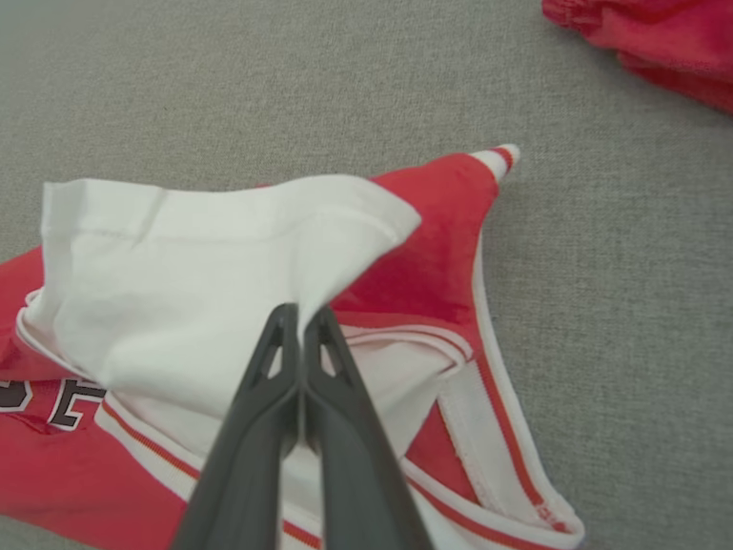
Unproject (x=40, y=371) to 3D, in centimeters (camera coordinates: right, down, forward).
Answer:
(-15.5, 4.7, 20.3)

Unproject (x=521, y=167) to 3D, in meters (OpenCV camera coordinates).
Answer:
(0.055, -0.039, 0.180)

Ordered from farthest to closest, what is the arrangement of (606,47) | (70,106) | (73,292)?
1. (70,106)
2. (606,47)
3. (73,292)

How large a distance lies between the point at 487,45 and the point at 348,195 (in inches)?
5.26

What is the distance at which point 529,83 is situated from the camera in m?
0.193

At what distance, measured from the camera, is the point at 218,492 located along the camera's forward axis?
58mm

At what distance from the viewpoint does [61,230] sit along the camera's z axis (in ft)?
0.418

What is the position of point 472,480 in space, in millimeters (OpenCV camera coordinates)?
(31, 62, 148)

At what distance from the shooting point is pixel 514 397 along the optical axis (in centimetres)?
14.9

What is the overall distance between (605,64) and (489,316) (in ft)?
0.347

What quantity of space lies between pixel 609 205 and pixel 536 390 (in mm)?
65

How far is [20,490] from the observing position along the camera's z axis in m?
0.180

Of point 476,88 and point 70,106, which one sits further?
point 70,106

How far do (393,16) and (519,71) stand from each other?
0.240ft

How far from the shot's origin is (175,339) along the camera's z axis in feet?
0.396

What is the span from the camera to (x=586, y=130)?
17.9cm

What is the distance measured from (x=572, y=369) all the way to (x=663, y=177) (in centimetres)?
6.9

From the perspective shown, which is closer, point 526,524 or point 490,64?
point 526,524

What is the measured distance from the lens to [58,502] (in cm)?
17.2

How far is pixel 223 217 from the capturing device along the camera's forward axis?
0.412 ft

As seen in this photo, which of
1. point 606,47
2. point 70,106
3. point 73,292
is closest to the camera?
point 73,292

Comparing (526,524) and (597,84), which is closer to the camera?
(526,524)
